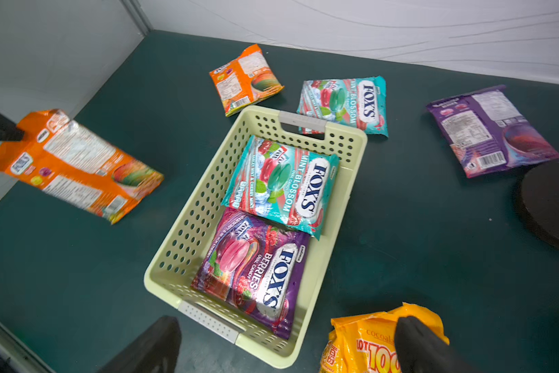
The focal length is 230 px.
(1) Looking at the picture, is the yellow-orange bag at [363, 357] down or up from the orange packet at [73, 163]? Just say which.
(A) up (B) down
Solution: (B)
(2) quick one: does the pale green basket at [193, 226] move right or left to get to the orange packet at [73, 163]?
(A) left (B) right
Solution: (A)
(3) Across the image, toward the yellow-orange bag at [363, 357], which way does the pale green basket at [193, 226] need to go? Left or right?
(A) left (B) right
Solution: (B)
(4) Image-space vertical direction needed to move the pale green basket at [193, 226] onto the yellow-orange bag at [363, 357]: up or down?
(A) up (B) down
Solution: (B)
